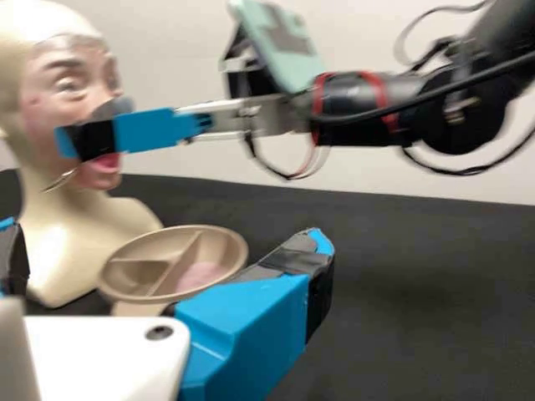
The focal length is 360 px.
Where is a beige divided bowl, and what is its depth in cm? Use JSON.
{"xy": [230, 242], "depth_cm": 47.6}
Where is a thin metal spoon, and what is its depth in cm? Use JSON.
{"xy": [60, 179], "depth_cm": 43.2}
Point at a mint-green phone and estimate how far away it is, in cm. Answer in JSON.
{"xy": [284, 46], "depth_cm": 28.0}
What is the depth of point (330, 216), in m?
0.612
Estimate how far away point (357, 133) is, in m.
0.288
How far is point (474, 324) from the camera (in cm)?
37.1
